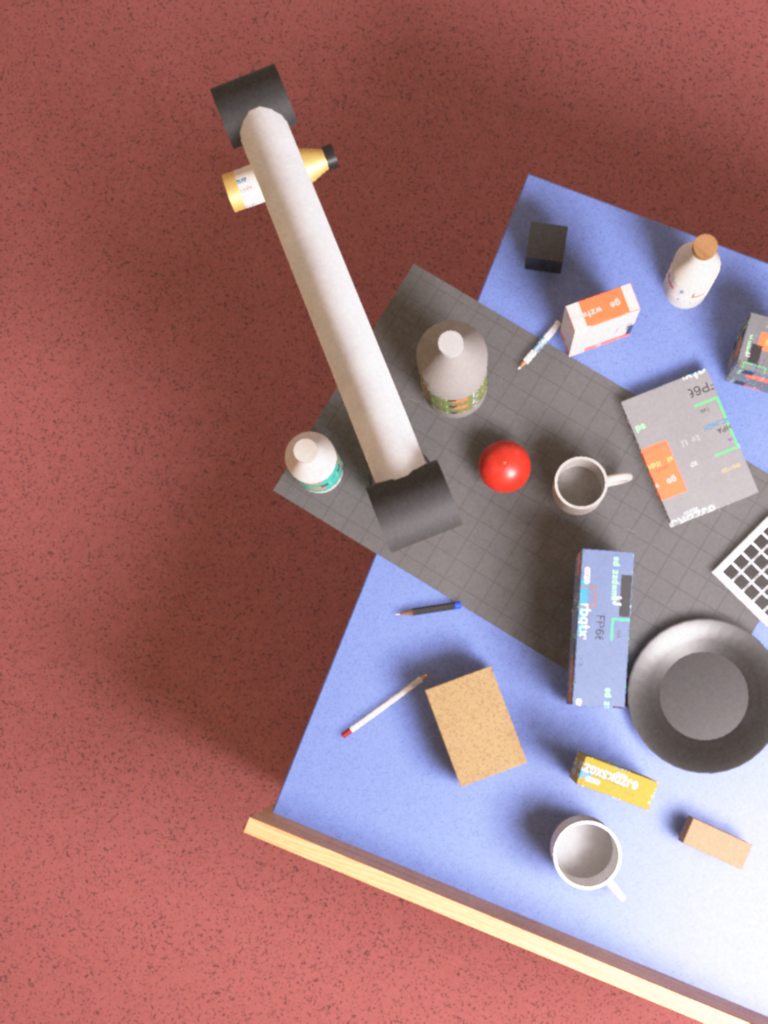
distance camera the pen at x=383, y=706
a: 1.68m
b: 3.56m
c: 2.45m
d: 1.16m
-> c: 2.45m
distance camera the mug at x=587, y=854
a: 1.15m
b: 2.42m
c: 5.08m
d: 10.65m
-> b: 2.42m
distance camera the surface at x=276, y=841
a: 2.29m
b: 9.13m
c: 3.63m
d: 5.76m
-> a: 2.29m
distance camera the pencil at x=432, y=609
a: 11.34m
b: 2.45m
c: 5.28m
d: 1.14m
-> b: 2.45m
distance camera the surface at x=651, y=476
a: 5.34m
b: 2.46m
c: 1.13m
-> b: 2.46m
distance camera the surface at x=317, y=351
a: 3.12m
b: 8.69m
c: 1.87m
d: 5.21m
-> a: 3.12m
